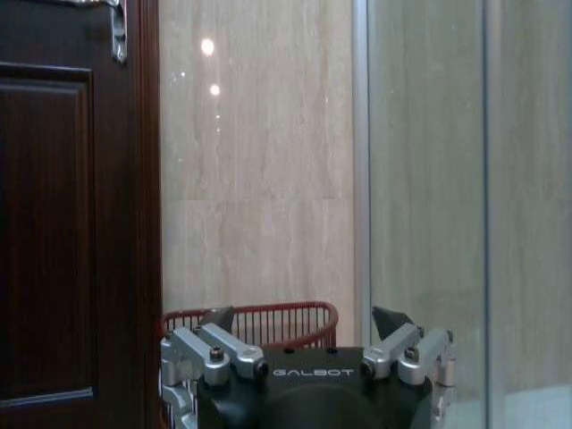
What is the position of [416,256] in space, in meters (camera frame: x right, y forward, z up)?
(0.259, 0.588, -0.059)

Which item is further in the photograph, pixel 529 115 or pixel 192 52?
pixel 192 52

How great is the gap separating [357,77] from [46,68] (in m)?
0.827

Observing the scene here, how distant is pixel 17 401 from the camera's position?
0.732 meters

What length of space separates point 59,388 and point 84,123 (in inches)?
20.93

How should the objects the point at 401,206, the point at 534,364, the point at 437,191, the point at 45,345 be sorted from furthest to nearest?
the point at 45,345 → the point at 401,206 → the point at 437,191 → the point at 534,364

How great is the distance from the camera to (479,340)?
1.436ft

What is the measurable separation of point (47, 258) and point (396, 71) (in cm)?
94.5

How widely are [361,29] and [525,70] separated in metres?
0.482

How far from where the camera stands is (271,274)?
75.3cm

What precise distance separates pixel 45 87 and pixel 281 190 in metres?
0.652

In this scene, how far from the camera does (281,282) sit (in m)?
0.758

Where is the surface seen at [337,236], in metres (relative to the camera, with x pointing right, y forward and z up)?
(0.131, 0.792, -0.038)

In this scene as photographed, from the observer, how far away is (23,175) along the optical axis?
0.736 meters

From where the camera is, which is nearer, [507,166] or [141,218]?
[507,166]

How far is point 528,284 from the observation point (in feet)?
1.249

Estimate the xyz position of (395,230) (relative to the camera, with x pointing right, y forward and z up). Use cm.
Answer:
(24.2, 65.8, -2.1)

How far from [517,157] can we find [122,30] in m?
0.905

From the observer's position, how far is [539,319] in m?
0.370

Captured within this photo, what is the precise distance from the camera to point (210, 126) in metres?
0.731

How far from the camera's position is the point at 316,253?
779 millimetres

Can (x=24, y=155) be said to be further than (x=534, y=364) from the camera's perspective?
Yes

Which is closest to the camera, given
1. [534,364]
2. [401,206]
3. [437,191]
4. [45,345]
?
[534,364]
